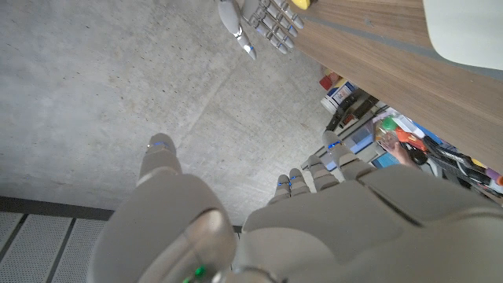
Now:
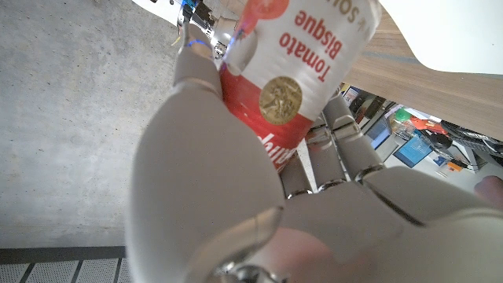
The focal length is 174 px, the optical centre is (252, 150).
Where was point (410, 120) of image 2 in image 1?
[395, 131]
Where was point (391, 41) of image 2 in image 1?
[403, 19]
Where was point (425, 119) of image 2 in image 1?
[409, 132]
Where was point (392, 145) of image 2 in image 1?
[372, 153]
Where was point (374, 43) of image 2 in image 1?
[382, 21]
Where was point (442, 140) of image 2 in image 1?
[419, 156]
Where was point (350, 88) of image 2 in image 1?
[345, 85]
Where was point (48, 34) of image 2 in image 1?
out of view
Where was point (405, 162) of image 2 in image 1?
hidden
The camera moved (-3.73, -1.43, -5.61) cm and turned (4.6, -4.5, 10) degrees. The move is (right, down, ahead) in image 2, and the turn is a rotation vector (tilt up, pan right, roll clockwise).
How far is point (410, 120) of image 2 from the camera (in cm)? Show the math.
Match in image 1: (395, 131)
Lens distortion: small
Without the rotation = (395, 131) rotated by (-4.6, 4.5, -10) degrees = (413, 117)
Parallax in x = 413 - 410 = 3 px, too small to triangulate
Estimated depth ≈ 96.9 cm
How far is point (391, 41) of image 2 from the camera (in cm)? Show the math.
Match in image 1: (403, 19)
Lens distortion: small, but non-square pixels can throw off triangulation
Estimated depth ≈ 30.2 cm
